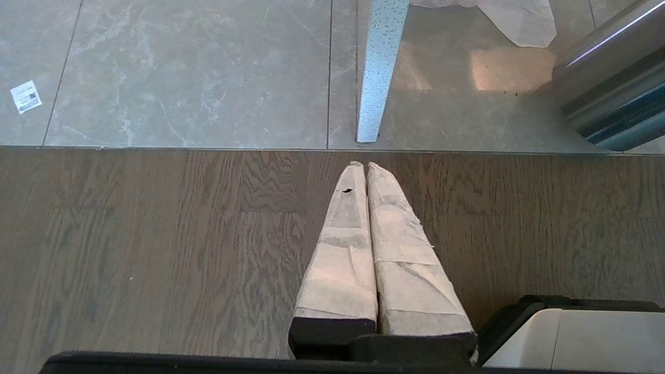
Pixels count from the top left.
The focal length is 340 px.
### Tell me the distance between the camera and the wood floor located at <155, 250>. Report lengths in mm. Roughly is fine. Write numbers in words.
Six hundred seventy millimetres

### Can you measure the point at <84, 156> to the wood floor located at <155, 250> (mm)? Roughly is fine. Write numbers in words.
Two hundred sixty-nine millimetres

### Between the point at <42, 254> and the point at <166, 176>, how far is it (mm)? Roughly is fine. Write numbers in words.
Two hundred eighty-nine millimetres

